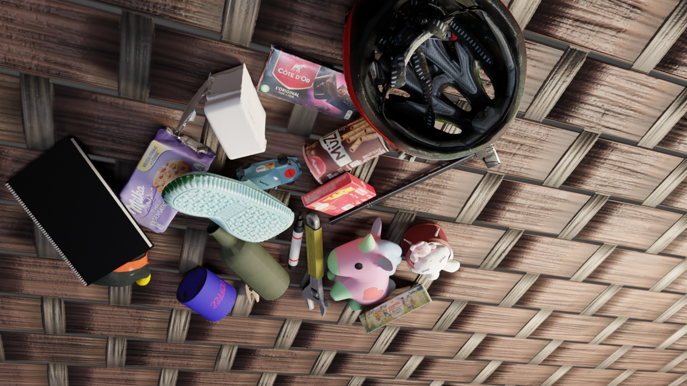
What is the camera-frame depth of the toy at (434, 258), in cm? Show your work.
Edge pixels: (408, 264), (460, 264)
True size across the view: about 9.8 cm
Size in pixels = 460 - 408 = 52 px
Focal length: about 490 px
Distance from the camera = focal length * true size / size in pixels = 490 * 9.8 / 52 = 92.3 cm
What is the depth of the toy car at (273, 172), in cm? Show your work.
Edge pixels: (238, 179), (300, 164)
True size across the view: about 10.8 cm
Size in pixels = sqrt((300 - 238)^2 + (179 - 164)^2) = 64 px
Distance from the camera = focal length * true size / size in pixels = 490 * 10.8 / 64 = 82.7 cm
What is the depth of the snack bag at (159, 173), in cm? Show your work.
Edge pixels: (191, 138), (138, 224)
True size across the view: about 16.2 cm
Size in pixels = sqrt((191 - 138)^2 + (224 - 138)^2) = 101 px
Distance from the camera = focal length * true size / size in pixels = 490 * 16.2 / 101 = 78.6 cm
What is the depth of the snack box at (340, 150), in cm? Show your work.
Edge pixels: (308, 167), (377, 133)
True size across the view: about 12.3 cm
Size in pixels = sqrt((377 - 308)^2 + (167 - 133)^2) = 77 px
Distance from the camera = focal length * true size / size in pixels = 490 * 12.3 / 77 = 78.3 cm
